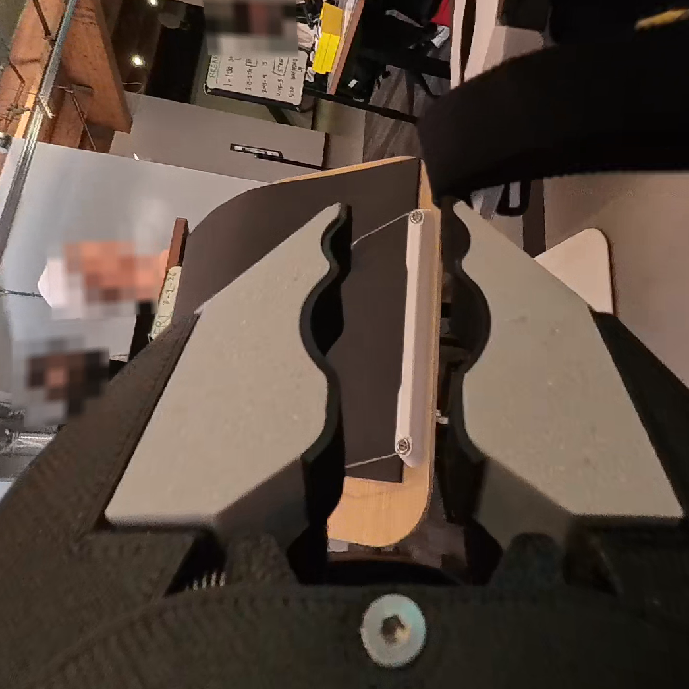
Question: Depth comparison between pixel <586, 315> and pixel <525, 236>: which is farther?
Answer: pixel <525, 236>

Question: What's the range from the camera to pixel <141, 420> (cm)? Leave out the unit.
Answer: 8.1

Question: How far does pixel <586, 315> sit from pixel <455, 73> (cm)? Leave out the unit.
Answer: 13.5

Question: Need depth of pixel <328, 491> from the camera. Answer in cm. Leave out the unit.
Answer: 8.1

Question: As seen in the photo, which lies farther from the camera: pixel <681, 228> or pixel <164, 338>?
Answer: pixel <681, 228>

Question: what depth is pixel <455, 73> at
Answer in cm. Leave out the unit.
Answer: 18.3

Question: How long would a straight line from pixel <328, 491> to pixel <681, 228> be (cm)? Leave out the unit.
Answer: 40.4

